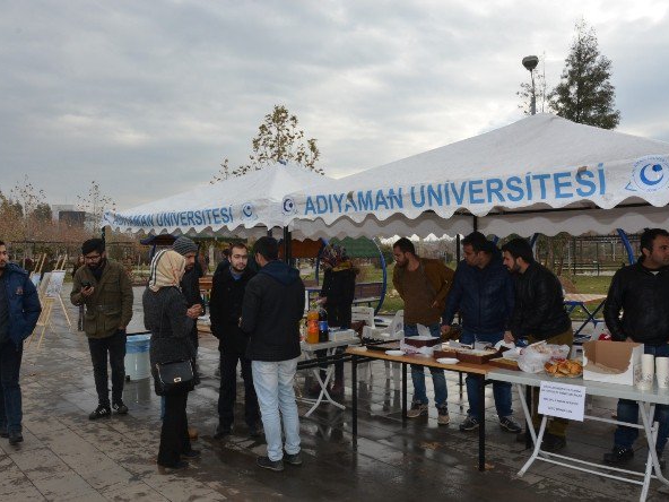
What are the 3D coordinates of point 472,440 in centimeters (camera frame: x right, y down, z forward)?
(119, 162, 482)

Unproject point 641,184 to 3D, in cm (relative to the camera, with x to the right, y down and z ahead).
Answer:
(177, -38, 324)

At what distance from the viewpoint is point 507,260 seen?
473cm

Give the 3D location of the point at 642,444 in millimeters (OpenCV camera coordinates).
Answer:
(2565, 1614, 4678)

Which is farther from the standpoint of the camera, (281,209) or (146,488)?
(281,209)

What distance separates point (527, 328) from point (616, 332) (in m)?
0.67

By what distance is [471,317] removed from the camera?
5.10 m

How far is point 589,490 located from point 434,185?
91.8 inches

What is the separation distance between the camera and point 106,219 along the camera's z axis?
339 inches

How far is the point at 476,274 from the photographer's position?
5.10 m

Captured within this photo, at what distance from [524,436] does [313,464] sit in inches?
71.7

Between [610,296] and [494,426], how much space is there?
1660mm

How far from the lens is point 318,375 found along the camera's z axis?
568cm

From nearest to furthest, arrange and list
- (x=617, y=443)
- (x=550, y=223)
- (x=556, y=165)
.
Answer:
(x=556, y=165) < (x=617, y=443) < (x=550, y=223)

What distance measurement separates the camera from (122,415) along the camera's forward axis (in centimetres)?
575

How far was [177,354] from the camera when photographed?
4163 millimetres

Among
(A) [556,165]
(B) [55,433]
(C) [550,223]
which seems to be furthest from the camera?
(C) [550,223]

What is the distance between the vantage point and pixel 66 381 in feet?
24.1

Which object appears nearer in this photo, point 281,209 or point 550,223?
point 281,209

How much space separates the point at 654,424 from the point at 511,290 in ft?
5.13

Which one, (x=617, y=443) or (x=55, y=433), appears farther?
(x=55, y=433)

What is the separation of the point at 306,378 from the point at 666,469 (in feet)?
13.8

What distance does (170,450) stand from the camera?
424 cm
